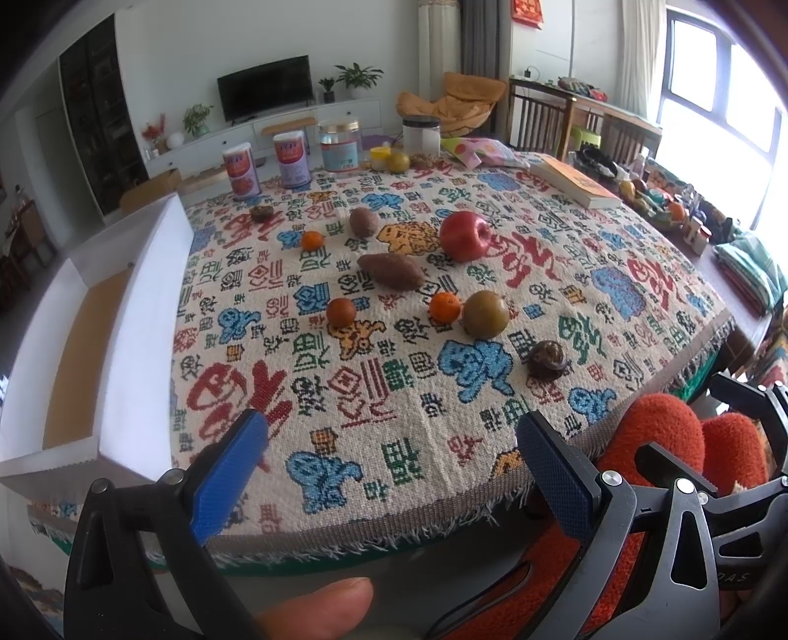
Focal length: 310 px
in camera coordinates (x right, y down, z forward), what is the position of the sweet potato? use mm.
(0, -62, 341)
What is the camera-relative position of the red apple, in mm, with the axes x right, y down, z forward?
(91, -109, 352)
